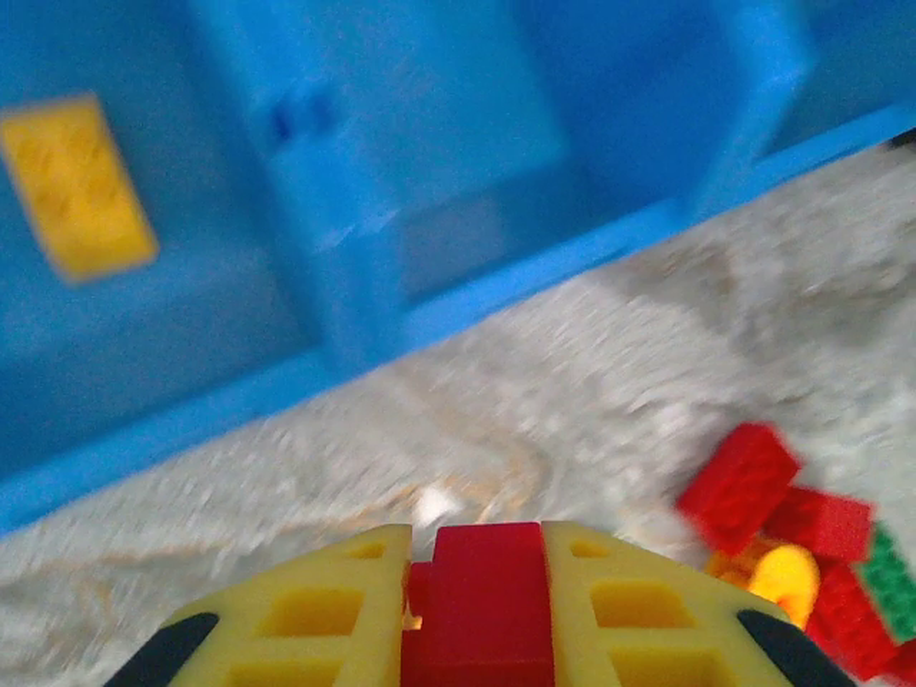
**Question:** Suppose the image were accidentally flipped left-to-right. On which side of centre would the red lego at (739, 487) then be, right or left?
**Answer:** Left.

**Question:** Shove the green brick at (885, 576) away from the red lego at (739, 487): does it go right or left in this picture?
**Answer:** Right.

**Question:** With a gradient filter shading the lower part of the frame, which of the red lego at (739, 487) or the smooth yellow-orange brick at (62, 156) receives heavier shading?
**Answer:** The red lego.

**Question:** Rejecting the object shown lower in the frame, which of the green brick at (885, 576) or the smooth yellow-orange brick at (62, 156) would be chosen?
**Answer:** The smooth yellow-orange brick.

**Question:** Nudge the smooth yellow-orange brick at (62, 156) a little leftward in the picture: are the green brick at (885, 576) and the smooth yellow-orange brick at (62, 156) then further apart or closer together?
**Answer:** Further apart.

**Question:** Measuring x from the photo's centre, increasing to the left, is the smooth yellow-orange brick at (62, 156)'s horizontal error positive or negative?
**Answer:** Positive.

